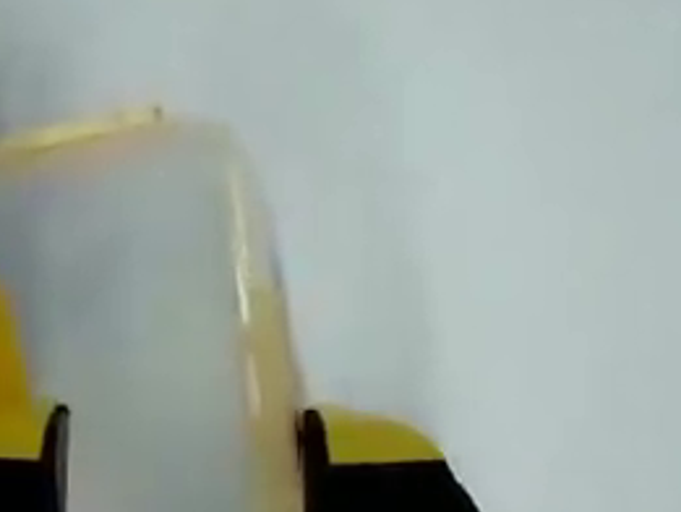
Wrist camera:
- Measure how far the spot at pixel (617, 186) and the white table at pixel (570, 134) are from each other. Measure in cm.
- Approx. 3.0 centimetres.
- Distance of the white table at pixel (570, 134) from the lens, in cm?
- Approx. 22.0 centimetres.
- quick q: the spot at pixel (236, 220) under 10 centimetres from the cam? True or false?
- False.
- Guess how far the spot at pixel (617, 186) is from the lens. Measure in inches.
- Approx. 8.4 inches.
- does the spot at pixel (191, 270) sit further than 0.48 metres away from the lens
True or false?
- False.
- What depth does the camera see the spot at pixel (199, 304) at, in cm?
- Approx. 20.1 centimetres.
